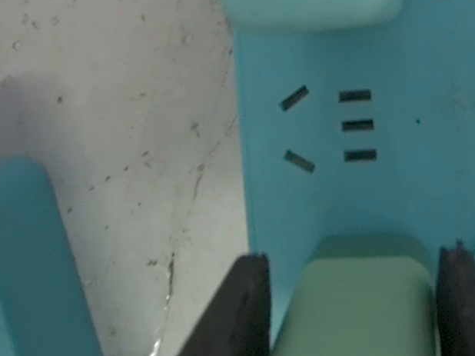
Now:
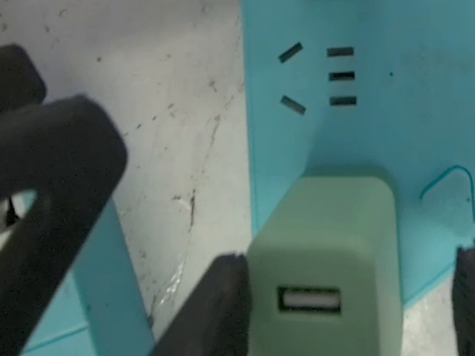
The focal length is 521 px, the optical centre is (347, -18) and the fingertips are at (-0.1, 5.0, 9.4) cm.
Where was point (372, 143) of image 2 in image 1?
[397, 205]
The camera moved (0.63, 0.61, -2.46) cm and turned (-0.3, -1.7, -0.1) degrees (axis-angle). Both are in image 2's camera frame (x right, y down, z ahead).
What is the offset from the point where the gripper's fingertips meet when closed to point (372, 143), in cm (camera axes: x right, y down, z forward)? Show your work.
In image 1: (397, 205)
Lens distortion: small
Without the rotation = (397, 205) rotated by (0.3, 1.7, 0.1) degrees = (412, 203)
Shift in y = 203 - 143 = 60 px
Pixels from centre = 203 - (-18) = 221 px
Depth = (focal length * move down - pixels from centre * move ahead) / shift = (521 * 0.61 - 221 * (-2.46)) / 60 = (317.81 - (-543.66)) / 60 = 861.47 / 60 = 14.4 cm
Right of the camera ~ 0.7 cm
Down from the camera ~ 4.2 cm
From the fingertips = (right, down, depth) - fingertips = (0.7, 4.2, 14.4) - (-0.1, 5.0, 9.4) = (0.8, -0.8, 5.0) cm
Between the fingers? no
